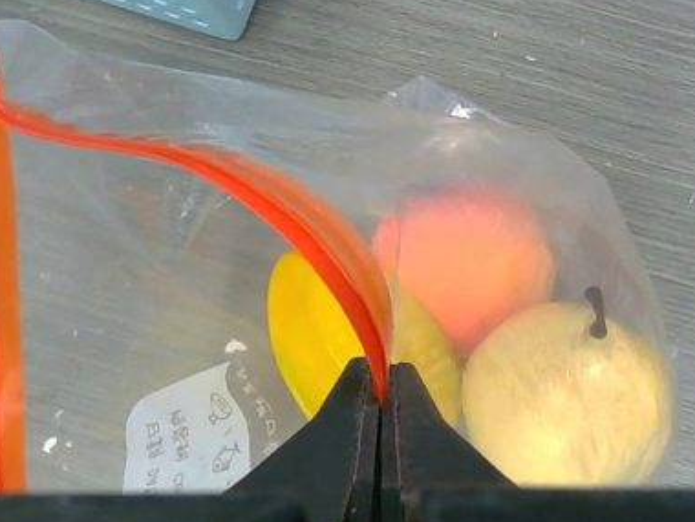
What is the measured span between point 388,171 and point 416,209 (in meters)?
0.030

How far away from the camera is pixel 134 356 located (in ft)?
1.201

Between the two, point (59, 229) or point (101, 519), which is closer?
point (101, 519)

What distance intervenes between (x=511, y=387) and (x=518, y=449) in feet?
0.070

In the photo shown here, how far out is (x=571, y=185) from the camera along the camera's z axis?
1.127 feet

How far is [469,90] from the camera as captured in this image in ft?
1.173

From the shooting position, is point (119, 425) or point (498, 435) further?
point (119, 425)

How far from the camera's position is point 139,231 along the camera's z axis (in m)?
0.373

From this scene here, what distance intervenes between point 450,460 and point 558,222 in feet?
0.868

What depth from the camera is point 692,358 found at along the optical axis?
1.081ft

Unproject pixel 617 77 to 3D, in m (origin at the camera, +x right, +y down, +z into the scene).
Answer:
(0.133, -0.090, 0.349)

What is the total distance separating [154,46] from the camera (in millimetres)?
382

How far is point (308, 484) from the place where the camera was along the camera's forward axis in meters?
0.084

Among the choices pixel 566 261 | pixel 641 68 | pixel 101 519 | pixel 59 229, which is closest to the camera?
pixel 101 519

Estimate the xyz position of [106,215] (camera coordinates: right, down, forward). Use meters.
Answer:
(-0.122, -0.023, 0.376)

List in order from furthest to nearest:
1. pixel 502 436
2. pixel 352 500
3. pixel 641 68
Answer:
pixel 641 68, pixel 502 436, pixel 352 500

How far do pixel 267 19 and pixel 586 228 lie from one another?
192mm

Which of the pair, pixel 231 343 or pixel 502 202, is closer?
pixel 502 202

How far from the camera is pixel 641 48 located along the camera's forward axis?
1.143 feet

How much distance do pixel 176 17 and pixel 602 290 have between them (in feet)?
0.803

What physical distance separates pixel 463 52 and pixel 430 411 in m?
0.283

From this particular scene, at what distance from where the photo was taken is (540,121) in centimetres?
35.1

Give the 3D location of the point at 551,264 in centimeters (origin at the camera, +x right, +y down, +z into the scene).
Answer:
(9.2, 0.2, 31.8)
